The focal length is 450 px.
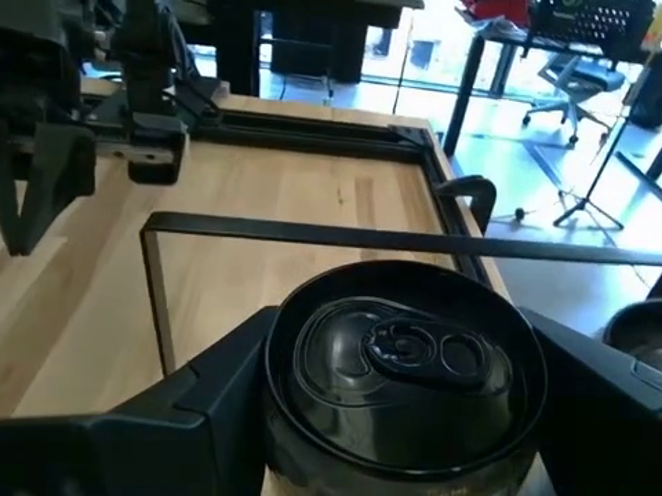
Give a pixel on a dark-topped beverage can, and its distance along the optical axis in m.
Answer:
(396, 361), 0.086 m

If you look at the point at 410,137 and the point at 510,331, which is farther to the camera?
the point at 410,137

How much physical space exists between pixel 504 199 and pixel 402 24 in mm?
1647

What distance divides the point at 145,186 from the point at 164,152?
0.650 ft

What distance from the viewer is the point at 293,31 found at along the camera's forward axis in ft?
10.45

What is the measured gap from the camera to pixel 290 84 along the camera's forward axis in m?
3.27

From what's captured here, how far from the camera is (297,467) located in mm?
79

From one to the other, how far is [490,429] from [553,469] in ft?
0.06

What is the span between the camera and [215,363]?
2.98 inches

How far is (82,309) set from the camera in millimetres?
356

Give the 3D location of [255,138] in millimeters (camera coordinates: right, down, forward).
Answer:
(-99, -147, 607)

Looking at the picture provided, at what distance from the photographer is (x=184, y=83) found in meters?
0.64

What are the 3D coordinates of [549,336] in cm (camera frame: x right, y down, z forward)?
(4.2, 1.7, 8.4)

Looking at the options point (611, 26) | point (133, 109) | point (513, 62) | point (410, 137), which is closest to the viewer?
point (133, 109)

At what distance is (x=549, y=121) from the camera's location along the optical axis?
346.0 cm

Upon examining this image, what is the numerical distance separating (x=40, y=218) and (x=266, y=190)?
0.916 feet

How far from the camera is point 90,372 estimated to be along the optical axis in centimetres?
31.2

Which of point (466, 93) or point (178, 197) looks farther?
point (466, 93)
